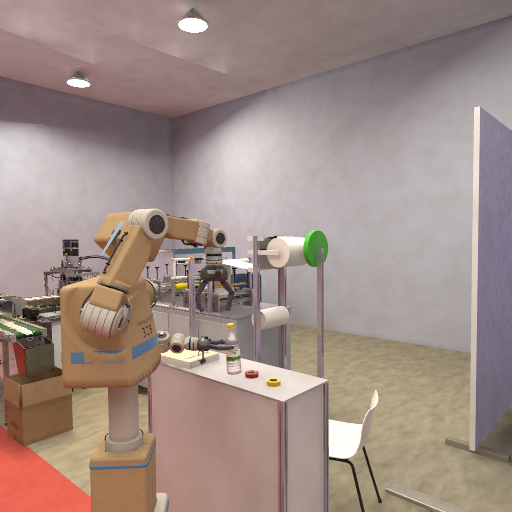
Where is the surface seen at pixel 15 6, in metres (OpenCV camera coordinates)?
(-2.932, -3.041, 5.290)

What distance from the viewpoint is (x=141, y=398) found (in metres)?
4.516

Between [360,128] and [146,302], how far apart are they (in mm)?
6443

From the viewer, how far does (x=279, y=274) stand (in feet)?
12.552

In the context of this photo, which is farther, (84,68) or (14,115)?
(14,115)

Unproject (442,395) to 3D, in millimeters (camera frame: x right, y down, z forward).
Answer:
(1942, 1453, 4520)

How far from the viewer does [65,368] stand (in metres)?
1.237

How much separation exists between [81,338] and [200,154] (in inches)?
349.65

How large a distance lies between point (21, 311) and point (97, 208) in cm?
461.5

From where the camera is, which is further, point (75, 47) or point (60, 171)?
point (60, 171)

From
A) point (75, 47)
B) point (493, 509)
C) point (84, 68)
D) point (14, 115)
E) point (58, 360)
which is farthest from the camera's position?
point (14, 115)

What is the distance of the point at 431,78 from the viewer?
6321mm

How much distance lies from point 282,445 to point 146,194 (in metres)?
8.813

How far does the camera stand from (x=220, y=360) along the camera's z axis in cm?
225.8

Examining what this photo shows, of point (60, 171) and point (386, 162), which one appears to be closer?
point (386, 162)

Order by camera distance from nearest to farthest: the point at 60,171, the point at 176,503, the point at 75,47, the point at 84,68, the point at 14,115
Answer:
the point at 176,503
the point at 75,47
the point at 84,68
the point at 14,115
the point at 60,171

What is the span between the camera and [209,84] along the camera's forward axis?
26.508 ft

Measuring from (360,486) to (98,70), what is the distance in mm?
7282

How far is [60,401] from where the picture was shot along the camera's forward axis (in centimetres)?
371.4

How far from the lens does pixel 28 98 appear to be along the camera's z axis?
792.7 centimetres

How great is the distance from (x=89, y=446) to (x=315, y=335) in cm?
444.8

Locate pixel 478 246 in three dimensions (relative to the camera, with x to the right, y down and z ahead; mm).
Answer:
(1636, -70, 3190)

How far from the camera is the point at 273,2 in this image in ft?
17.243
